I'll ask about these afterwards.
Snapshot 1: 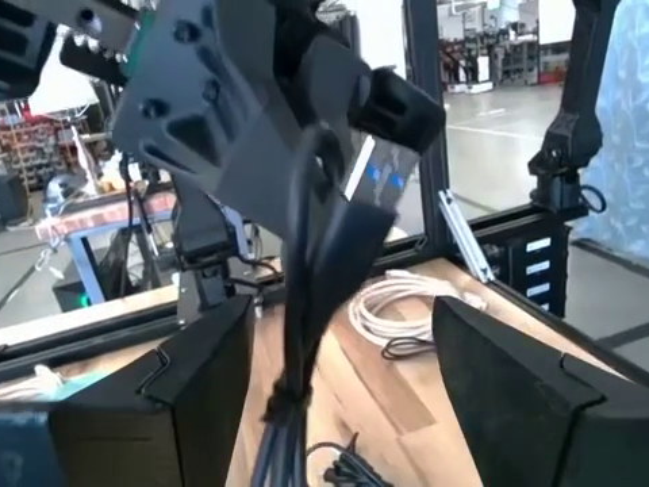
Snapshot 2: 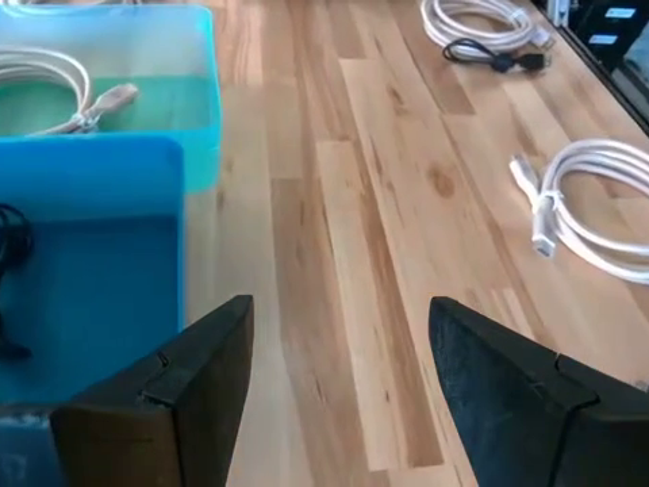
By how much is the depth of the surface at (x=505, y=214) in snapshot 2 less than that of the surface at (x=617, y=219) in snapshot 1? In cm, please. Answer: 219.7 cm
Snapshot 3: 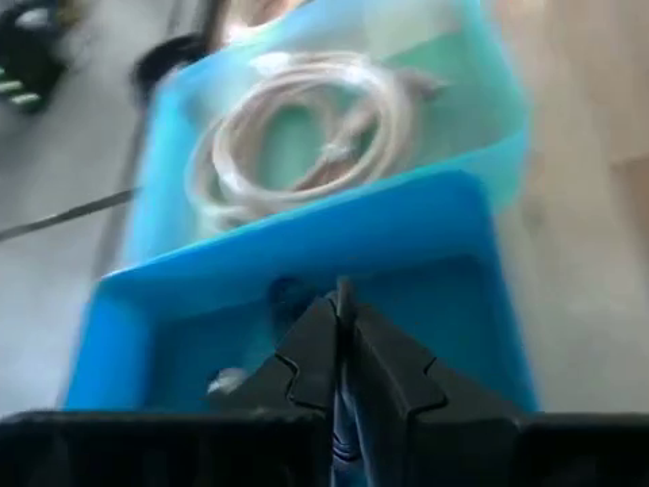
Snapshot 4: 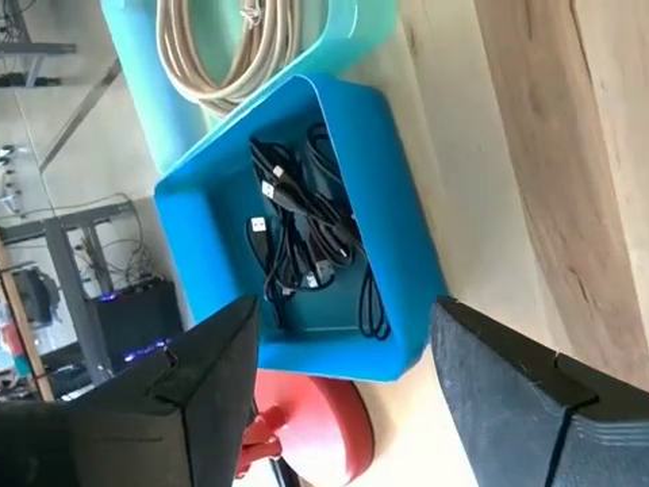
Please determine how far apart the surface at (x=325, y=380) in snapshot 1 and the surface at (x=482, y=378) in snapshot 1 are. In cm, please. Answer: approx. 42.9 cm
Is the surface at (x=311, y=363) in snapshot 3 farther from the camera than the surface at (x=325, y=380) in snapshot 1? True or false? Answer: false
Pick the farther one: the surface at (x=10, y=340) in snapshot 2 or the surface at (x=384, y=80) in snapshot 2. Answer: the surface at (x=384, y=80) in snapshot 2
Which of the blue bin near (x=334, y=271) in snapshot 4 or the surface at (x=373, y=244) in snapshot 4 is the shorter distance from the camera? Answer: the surface at (x=373, y=244) in snapshot 4
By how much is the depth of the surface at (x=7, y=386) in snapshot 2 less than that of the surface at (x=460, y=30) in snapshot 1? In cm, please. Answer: 455.4 cm
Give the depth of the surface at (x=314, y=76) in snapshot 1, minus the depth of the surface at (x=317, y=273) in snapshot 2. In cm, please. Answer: -18.6 cm
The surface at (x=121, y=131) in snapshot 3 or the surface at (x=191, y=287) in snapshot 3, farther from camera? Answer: the surface at (x=121, y=131) in snapshot 3
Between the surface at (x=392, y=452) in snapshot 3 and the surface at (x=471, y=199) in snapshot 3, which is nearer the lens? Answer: the surface at (x=392, y=452) in snapshot 3
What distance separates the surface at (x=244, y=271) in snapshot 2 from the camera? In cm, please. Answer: approx. 31.6 cm
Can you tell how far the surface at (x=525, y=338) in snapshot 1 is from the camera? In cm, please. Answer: approx. 8.2 cm
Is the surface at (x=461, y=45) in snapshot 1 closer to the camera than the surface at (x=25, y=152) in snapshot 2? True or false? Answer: false
